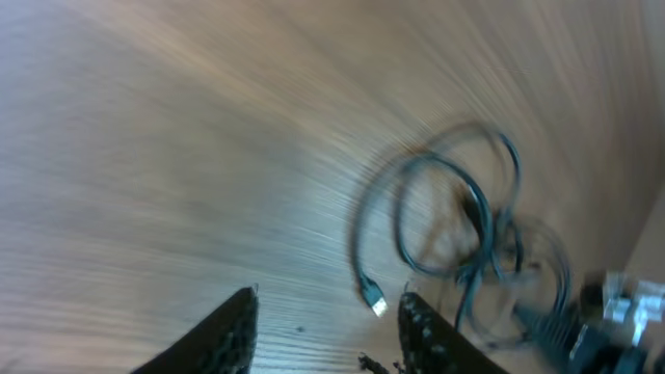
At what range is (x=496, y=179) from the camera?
1.107 feet

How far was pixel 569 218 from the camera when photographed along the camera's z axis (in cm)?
48.4

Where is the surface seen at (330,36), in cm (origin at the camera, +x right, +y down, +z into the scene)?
(-0.1, -8.7, 19.2)

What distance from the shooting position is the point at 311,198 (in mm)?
214

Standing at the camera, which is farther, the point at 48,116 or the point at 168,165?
the point at 168,165

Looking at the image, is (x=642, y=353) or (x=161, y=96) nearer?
(x=161, y=96)

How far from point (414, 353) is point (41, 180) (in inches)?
6.08

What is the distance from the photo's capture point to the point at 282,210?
0.204 m

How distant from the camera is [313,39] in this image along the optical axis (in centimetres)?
18.7

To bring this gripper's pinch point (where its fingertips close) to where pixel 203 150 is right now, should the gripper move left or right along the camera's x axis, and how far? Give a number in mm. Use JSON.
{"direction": "left", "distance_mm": 64}

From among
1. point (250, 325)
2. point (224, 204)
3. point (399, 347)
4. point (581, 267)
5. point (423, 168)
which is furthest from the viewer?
point (581, 267)

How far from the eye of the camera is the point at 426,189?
0.912 feet

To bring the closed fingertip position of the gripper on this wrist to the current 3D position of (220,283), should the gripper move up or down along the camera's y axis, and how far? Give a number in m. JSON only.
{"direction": "down", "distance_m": 0.021}

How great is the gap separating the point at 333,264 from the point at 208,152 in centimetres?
11.9

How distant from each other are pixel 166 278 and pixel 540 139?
0.385m

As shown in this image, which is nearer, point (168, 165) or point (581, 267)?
point (168, 165)

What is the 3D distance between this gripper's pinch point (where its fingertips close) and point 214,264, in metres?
0.114

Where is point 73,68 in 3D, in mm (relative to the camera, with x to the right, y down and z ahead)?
(-103, -47, 132)

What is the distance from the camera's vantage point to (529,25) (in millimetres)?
300

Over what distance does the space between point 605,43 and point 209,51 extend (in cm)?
46.4

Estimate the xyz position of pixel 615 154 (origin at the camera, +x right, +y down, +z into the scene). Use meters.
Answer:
(0.444, -0.053, 0.524)

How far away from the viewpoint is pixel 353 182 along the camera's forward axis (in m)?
0.231

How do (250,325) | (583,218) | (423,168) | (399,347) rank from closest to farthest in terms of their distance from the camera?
1. (250,325)
2. (423,168)
3. (399,347)
4. (583,218)

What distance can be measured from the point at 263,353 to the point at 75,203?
14.8 centimetres

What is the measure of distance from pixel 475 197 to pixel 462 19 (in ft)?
0.524

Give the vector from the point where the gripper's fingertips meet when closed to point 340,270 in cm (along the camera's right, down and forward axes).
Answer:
(0.6, 2.6, 15.0)

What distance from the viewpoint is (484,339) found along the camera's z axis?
0.427m
